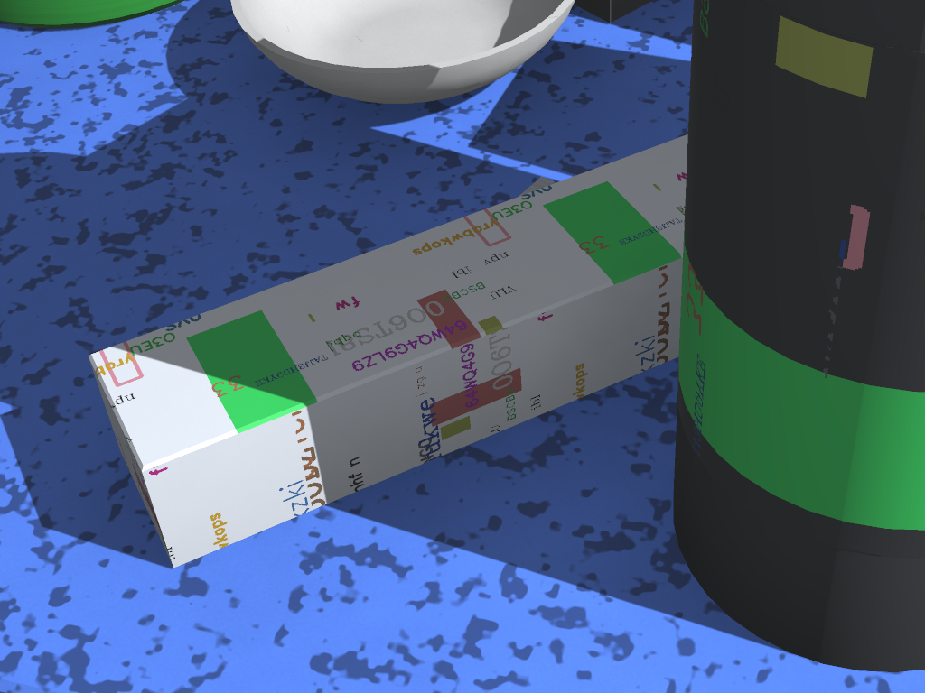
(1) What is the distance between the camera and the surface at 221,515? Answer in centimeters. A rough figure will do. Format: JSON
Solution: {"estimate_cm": 35}
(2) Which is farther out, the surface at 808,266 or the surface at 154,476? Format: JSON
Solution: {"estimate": "surface at 154,476"}
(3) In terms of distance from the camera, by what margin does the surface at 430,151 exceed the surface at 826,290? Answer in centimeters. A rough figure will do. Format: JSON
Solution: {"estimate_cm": 22}
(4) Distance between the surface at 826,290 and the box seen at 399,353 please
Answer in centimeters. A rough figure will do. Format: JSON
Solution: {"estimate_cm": 13}
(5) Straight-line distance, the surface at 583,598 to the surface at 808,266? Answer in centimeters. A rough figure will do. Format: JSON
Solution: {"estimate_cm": 12}
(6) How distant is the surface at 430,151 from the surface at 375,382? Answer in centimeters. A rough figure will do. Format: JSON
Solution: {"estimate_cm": 14}
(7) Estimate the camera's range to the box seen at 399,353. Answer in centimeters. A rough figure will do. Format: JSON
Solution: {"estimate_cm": 35}
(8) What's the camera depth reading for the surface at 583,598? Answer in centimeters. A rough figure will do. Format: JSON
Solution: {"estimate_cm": 34}
